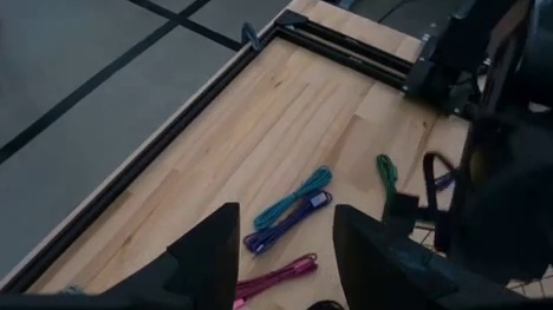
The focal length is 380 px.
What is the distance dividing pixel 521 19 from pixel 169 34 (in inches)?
83.15

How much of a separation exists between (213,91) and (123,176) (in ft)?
0.807

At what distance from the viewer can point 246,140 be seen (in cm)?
70.6

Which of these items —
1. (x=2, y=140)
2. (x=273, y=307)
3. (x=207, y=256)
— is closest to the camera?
(x=207, y=256)

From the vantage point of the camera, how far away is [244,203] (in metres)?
0.630

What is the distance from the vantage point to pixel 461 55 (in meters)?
0.684

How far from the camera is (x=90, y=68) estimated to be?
1.971 metres

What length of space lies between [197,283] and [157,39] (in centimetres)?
229.3

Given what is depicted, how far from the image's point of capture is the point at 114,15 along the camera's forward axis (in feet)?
7.355

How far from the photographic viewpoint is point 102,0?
2315 mm

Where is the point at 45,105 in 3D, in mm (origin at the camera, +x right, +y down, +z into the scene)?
(-1126, -242, 1802)

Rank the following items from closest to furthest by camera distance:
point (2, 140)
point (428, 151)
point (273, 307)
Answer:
1. point (273, 307)
2. point (428, 151)
3. point (2, 140)

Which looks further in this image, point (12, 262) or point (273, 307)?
point (12, 262)

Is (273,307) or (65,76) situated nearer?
(273,307)

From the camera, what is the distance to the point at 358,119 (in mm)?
761

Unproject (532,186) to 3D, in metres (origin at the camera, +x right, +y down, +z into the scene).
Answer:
(0.171, 0.021, 0.263)

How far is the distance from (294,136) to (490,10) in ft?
1.192

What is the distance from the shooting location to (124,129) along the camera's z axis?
1756mm

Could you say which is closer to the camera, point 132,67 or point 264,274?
point 264,274

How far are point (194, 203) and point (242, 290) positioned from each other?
0.538ft

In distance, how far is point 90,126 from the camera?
5.737 feet

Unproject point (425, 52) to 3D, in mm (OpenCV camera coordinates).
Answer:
(310, -214, 810)
